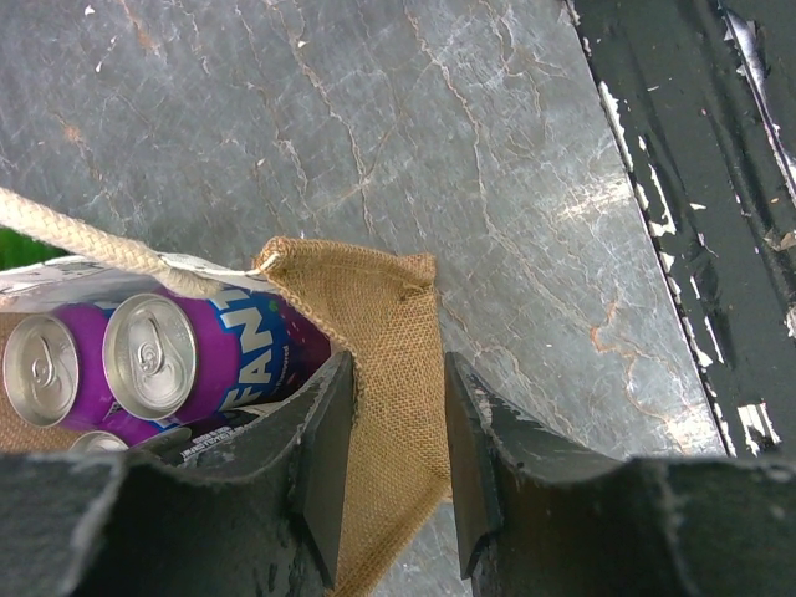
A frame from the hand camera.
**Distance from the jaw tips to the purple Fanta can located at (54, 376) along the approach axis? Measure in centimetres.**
3.7 centimetres in the pointing direction.

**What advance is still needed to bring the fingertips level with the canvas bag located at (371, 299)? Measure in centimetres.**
6.0 centimetres forward.

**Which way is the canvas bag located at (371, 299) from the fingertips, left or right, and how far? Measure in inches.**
I'd say 0.5 inches to the left.

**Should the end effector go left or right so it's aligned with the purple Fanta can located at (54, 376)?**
Left!

